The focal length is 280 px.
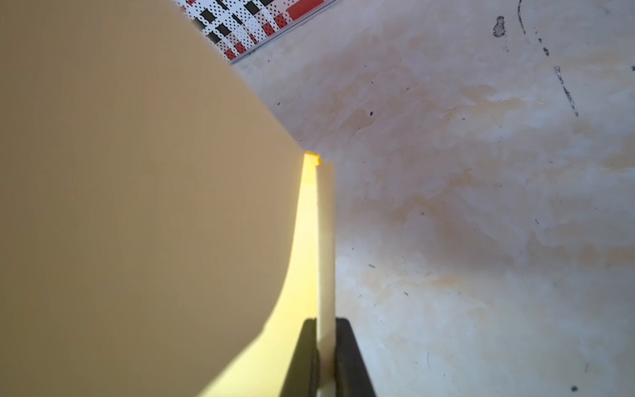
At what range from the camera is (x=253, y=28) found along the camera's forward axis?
50.7 cm

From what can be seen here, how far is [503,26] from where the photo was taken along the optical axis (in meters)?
0.230

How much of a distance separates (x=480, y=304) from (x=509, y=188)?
0.077 m

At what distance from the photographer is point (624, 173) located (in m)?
0.162

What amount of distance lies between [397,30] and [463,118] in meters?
0.137

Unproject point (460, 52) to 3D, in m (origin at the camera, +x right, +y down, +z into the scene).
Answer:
(0.131, -0.126, 0.247)

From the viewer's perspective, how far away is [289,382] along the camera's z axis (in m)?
0.070

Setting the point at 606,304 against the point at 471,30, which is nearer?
the point at 606,304

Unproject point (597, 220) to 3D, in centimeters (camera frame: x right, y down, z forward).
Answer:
(16.4, 1.1, 16.4)

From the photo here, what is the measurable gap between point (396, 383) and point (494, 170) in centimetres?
15.8

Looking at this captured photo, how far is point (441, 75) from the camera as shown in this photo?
9.90 inches

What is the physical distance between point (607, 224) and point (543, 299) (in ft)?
0.178

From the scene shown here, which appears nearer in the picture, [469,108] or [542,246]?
[542,246]

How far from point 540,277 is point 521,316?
0.99 inches

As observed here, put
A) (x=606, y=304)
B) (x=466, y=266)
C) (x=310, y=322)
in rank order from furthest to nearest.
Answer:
(x=466, y=266) → (x=606, y=304) → (x=310, y=322)

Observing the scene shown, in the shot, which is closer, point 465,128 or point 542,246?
point 542,246

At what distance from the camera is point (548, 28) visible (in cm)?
20.9

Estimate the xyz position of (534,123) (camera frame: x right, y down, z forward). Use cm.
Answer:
(15.6, -5.1, 19.6)

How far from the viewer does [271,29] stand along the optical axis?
1.636 ft

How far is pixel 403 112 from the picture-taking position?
0.264 meters

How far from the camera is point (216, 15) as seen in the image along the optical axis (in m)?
0.489

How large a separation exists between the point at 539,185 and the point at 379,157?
0.123 meters

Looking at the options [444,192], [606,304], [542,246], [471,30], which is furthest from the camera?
[471,30]
